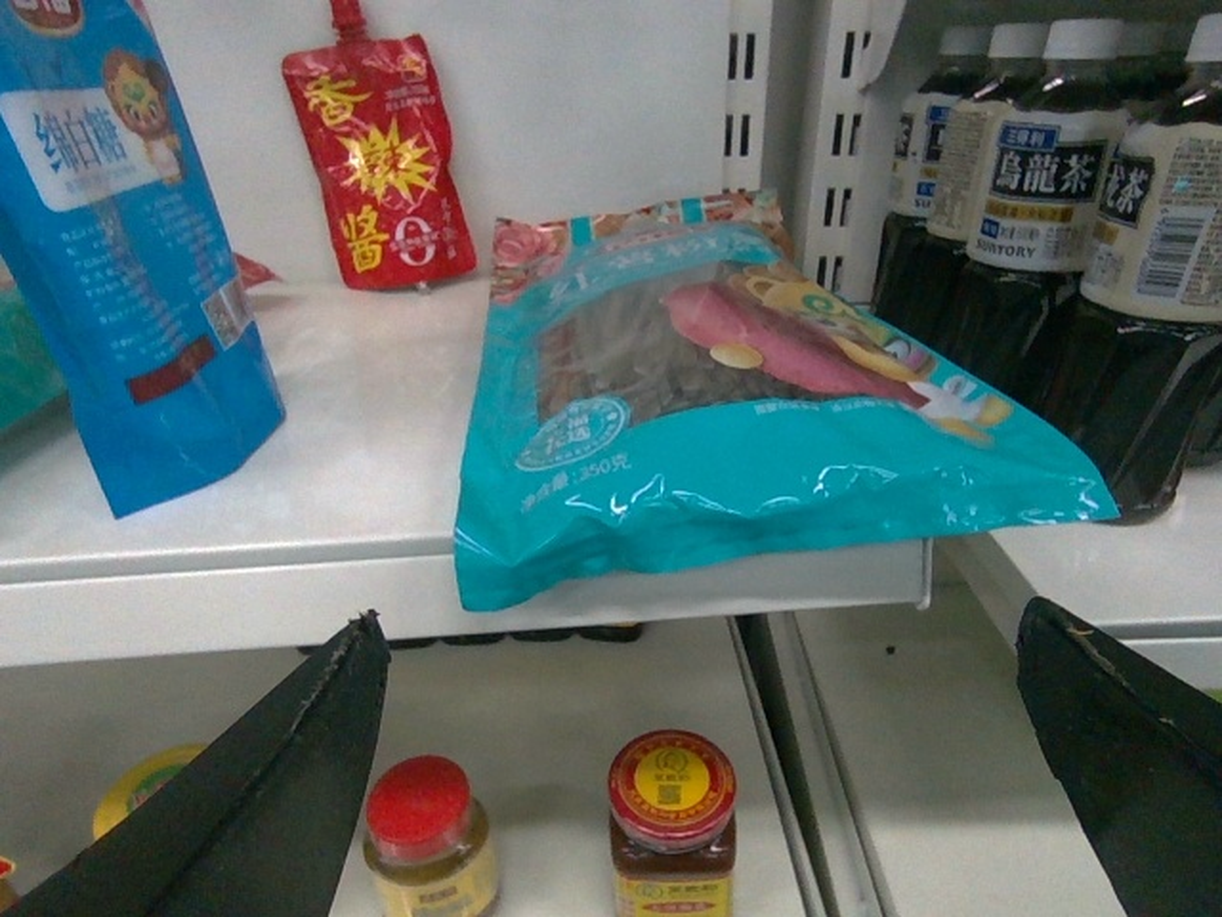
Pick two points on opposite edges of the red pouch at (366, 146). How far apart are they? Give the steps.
Real span ≈ 9.0 cm
Opposite edges: (314, 162), (448, 123)
Span in the image = sqrt((448 - 314)^2 + (162 - 123)^2) = 140 px
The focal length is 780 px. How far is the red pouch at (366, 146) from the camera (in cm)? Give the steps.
Depth = focal length * real span / span in the image = 780 * 9.0 / 140 = 50.1 cm
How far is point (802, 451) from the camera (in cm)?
24.4
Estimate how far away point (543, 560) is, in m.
0.232
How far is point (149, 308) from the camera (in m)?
0.269
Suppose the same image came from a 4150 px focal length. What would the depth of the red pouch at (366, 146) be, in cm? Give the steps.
Depth = focal length * real span / span in the image = 4150 * 9.0 / 140 = 266.8 cm
